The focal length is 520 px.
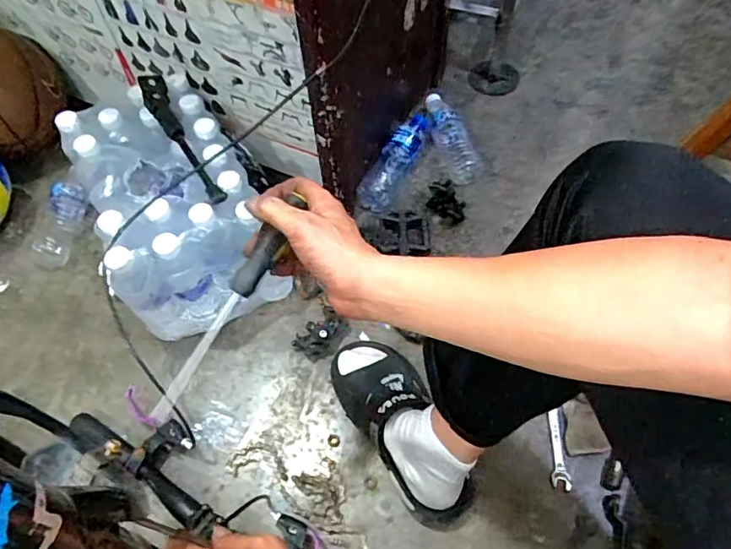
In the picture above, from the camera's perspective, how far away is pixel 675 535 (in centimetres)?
35.6

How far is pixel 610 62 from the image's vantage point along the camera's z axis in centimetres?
115.1

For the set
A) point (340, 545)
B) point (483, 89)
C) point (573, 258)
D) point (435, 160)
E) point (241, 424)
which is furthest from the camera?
point (483, 89)

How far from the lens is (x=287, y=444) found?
2.512ft

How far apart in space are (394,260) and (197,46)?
59.9cm

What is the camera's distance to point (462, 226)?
0.950 meters

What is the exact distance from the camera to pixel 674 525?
0.357 meters

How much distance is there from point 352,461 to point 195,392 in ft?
0.880

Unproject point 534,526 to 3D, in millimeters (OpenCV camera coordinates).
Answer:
(227, 337, 696)

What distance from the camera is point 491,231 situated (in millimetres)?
949

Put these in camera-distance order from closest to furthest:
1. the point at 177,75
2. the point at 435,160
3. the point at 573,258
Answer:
the point at 573,258, the point at 177,75, the point at 435,160

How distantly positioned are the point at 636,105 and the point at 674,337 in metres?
0.966

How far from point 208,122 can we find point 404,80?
379mm

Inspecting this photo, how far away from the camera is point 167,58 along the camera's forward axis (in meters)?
0.867

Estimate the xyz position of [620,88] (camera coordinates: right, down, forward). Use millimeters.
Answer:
(547, -399, 1113)

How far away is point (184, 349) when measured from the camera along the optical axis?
0.843 meters

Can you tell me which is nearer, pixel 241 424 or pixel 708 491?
pixel 708 491

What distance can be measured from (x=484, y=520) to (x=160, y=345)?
0.556 meters

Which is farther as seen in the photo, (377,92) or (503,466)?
(377,92)

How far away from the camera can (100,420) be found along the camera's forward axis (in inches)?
30.77

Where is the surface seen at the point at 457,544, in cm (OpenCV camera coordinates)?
(12.2, 35.7, 68.8)

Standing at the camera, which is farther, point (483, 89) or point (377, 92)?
point (483, 89)

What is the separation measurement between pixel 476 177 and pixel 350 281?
64.3 cm
